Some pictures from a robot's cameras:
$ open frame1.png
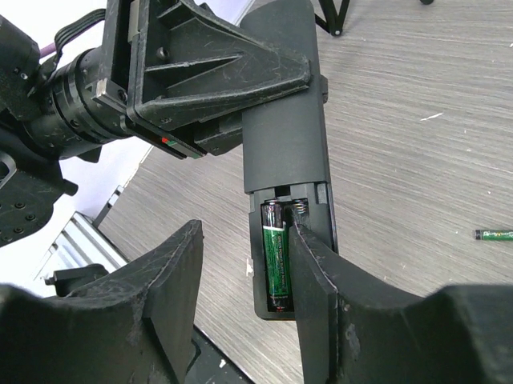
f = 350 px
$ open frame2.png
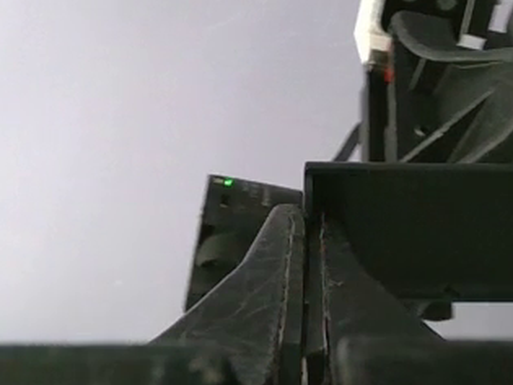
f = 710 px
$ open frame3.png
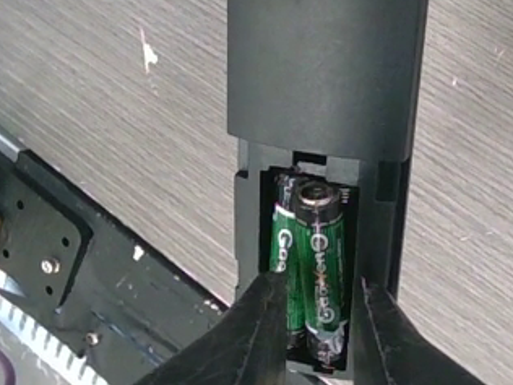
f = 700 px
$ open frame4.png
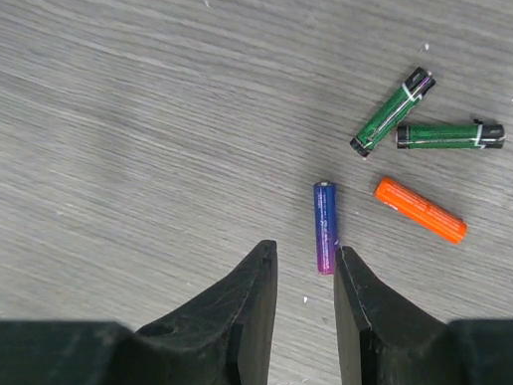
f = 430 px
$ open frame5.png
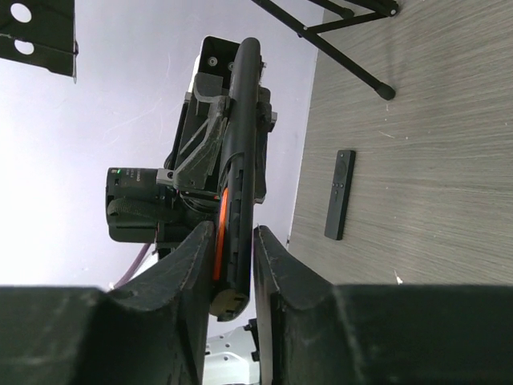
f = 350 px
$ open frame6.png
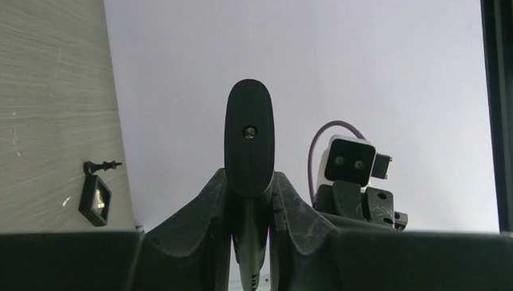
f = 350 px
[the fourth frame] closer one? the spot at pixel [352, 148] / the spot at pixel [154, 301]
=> spot at pixel [352, 148]
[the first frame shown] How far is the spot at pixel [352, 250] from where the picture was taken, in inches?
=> 15.6
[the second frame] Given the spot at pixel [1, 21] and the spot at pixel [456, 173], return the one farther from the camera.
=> spot at pixel [1, 21]
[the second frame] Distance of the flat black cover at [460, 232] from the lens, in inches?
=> 5.7
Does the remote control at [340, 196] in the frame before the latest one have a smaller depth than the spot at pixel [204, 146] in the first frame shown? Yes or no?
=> No.
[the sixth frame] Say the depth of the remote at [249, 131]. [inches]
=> 4.1
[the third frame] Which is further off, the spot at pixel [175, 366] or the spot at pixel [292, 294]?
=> spot at pixel [292, 294]
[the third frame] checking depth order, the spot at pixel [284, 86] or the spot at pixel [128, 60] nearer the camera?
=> spot at pixel [284, 86]
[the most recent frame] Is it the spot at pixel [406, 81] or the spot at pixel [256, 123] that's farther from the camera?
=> spot at pixel [406, 81]
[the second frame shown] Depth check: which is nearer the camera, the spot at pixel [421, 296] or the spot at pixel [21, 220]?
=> spot at pixel [421, 296]
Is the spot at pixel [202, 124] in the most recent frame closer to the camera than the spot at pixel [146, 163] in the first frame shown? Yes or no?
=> No.
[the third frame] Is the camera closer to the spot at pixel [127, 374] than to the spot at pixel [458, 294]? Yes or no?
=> No.
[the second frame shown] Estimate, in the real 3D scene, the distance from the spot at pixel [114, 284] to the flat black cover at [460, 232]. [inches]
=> 23.4
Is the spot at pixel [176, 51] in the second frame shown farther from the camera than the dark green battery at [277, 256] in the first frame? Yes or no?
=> Yes.
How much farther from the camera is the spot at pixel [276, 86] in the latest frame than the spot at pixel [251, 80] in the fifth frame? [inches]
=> 26.5
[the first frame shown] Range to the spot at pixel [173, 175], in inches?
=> 23.3
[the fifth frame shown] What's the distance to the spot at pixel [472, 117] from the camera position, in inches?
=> 15.2
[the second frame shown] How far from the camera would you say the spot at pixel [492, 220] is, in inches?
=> 5.7
